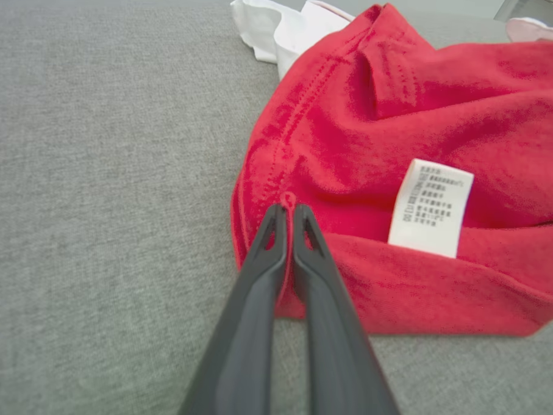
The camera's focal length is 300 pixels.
The camera depth at the surface at (30, 200) is 109 millimetres.
The camera depth at the surface at (547, 216) is 113 millimetres.
Judging by eye, the surface at (444, 109) is 119 millimetres from the camera.
The Euclidean distance from the surface at (375, 259) to the surface at (444, 109) measures 70 millimetres.
The depth of the surface at (132, 240) is 107 millimetres.
The surface at (375, 259) lies at roughly 103 millimetres from the camera.
Looking through the camera, the surface at (119, 27) is about 200 millimetres away.
The surface at (27, 86) is at a depth of 146 millimetres.
